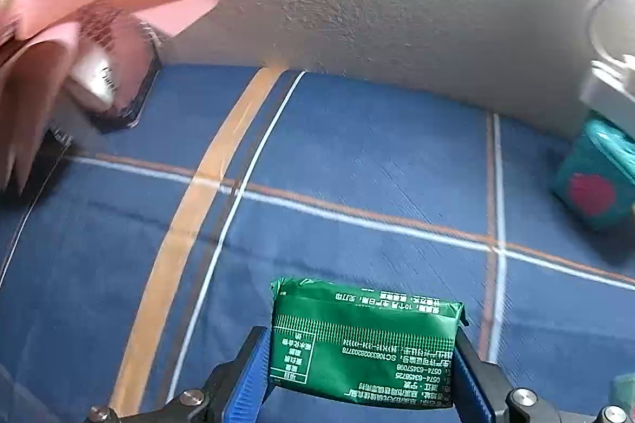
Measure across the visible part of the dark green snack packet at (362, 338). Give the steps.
Actual size: about 3.9 cm
Endpoints: (353, 402), (370, 289)
Size in the image = sqrt((370 - 353)^2 + (402 - 289)^2) = 114 px
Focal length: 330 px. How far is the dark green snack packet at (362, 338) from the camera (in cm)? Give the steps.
Depth = focal length * actual size / size in the image = 330 * 3.9 / 114 = 11.3 cm
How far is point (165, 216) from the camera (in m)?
0.229
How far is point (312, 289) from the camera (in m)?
0.121
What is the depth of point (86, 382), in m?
0.169
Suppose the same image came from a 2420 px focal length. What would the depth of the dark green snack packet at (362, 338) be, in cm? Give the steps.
Depth = focal length * actual size / size in the image = 2420 * 3.9 / 114 = 82.8 cm
